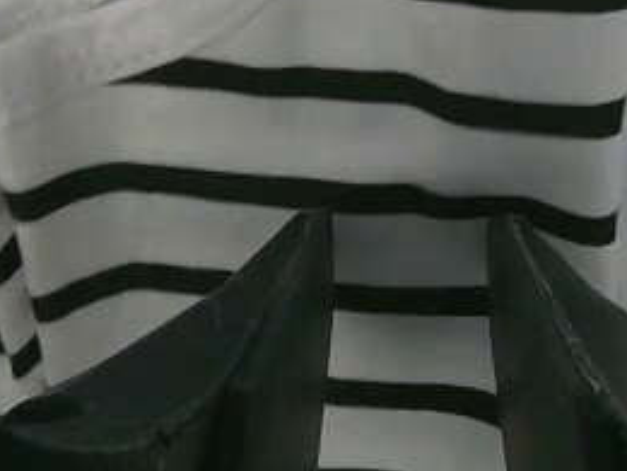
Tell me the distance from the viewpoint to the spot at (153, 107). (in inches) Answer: 6.1 inches
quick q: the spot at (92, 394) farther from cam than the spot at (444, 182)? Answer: no
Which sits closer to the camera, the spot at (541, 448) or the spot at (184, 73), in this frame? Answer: the spot at (541, 448)
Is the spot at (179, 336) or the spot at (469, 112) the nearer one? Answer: the spot at (179, 336)
